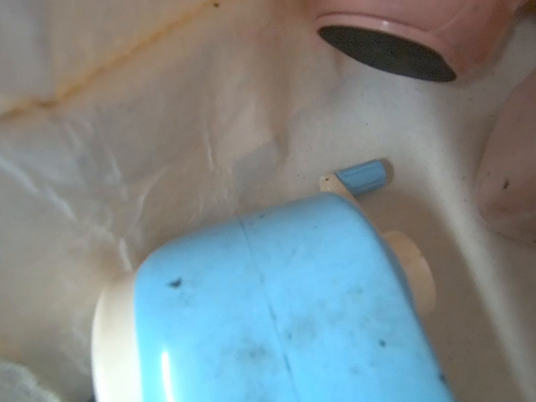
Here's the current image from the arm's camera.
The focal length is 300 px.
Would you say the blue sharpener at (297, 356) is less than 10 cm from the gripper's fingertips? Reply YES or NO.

YES

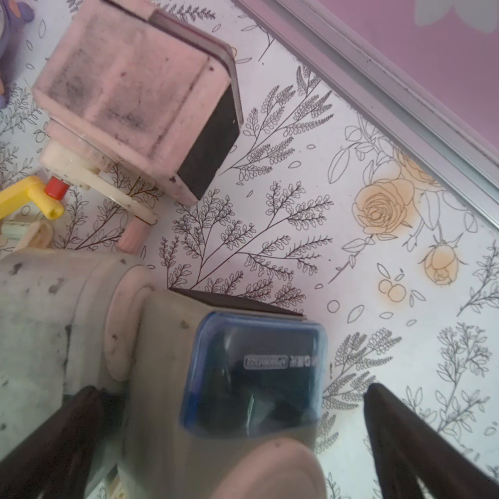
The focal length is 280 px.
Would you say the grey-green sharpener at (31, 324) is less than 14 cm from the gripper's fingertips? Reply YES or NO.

YES

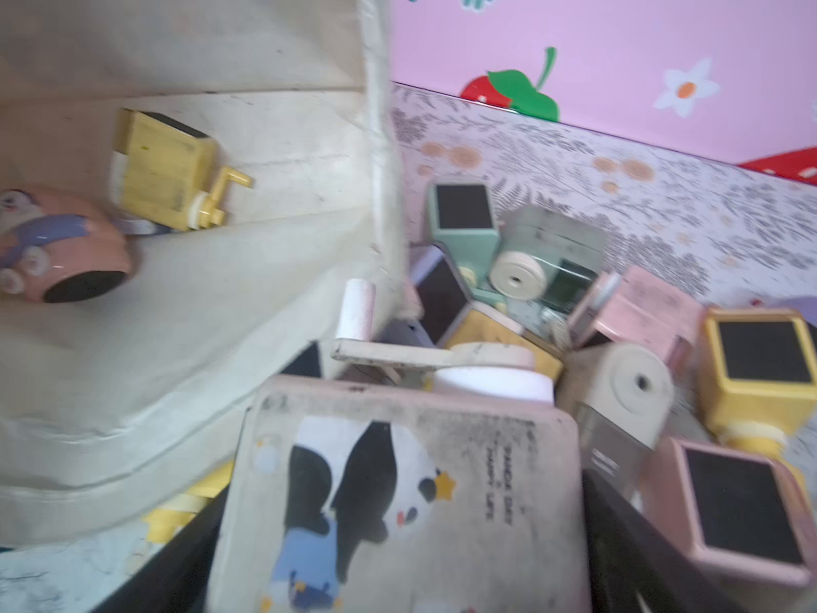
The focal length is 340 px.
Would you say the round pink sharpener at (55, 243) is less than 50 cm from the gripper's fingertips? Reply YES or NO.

YES

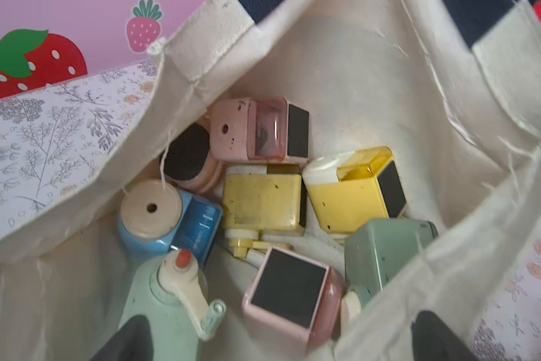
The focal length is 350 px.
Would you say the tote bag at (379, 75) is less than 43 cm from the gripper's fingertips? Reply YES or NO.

YES

